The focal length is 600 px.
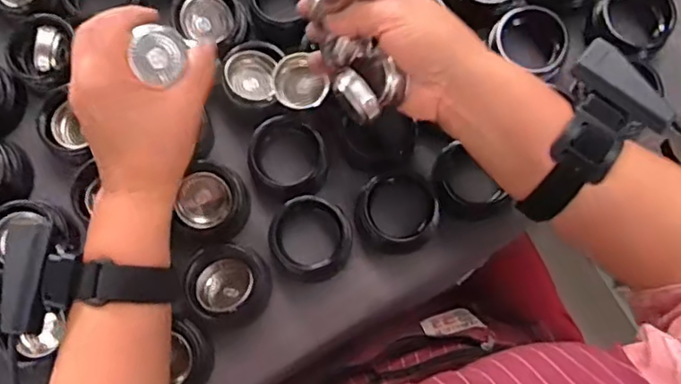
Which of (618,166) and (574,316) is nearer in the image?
(618,166)

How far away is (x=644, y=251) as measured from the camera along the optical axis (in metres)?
0.377

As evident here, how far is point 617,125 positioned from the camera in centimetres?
38.7

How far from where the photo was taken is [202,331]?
46.9 cm

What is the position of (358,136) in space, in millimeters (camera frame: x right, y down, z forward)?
(16, -47, 512)

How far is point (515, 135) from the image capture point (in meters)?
0.376

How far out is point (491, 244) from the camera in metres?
0.546

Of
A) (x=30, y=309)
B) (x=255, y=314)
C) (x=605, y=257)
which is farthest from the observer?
(x=255, y=314)

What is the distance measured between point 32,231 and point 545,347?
321mm

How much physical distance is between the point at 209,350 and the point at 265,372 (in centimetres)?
4.9

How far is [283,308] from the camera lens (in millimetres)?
483

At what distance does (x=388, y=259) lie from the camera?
1.618 feet

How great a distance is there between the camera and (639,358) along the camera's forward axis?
345mm

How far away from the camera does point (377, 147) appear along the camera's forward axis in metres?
0.513

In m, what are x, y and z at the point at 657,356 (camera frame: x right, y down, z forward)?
(0.176, 0.091, 0.331)

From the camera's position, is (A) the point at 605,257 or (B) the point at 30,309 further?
(A) the point at 605,257

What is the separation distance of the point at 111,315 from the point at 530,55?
395 mm

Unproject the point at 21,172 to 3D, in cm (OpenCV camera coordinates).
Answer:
(-26.5, -1.6, 49.4)

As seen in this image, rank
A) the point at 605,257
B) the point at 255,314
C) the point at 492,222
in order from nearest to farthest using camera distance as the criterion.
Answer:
the point at 605,257 → the point at 255,314 → the point at 492,222

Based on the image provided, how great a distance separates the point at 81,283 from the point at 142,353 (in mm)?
57

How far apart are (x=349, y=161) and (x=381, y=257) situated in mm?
88

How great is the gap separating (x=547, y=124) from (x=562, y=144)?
0.016 m

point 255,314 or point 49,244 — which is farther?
point 255,314
